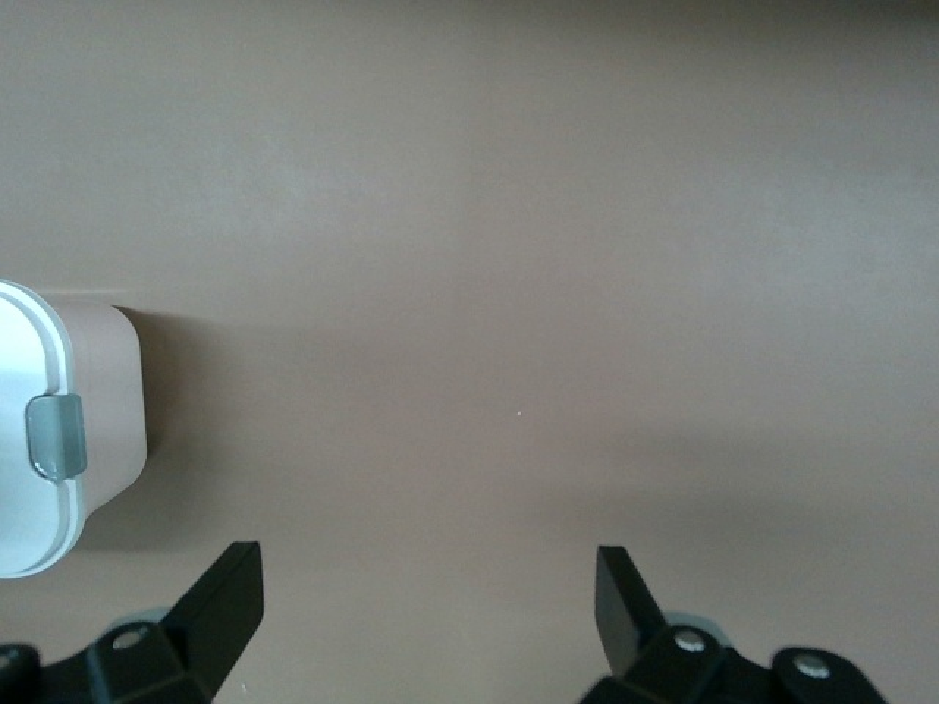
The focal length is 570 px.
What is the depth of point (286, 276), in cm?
56.6
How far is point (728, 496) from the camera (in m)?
0.59
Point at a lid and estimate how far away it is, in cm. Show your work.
Location: (40, 404)
Opposite edges: (43, 301), (43, 568)
Size in pixels = 568 − 301 = 267 px
Physical size ≈ 21.3 cm
Depth = focal length × physical size / size in pixels = 570 × 21.3 / 267 = 45.5 cm
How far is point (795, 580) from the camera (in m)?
0.60
